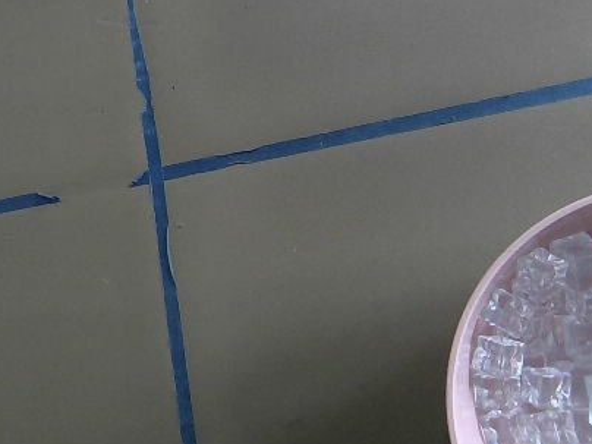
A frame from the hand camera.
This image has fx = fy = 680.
<question>Distance between pixel <128, 75> and pixel <463, 387> please
Answer in centimeters.</question>
<answer>29.7 centimetres</answer>
<question>If I'm looking through this camera, how far away is pixel <494, 201>? Answer in centimeters.</question>
<answer>41.7 centimetres</answer>
<question>Compute the depth difference, pixel <104, 120> minus pixel <518, 287>. Answer in centimeters.</question>
<answer>10.7 centimetres</answer>
<question>So how far away from us is pixel <463, 387> in this picture? Answer in centimeters.</question>
<answer>34.9 centimetres</answer>
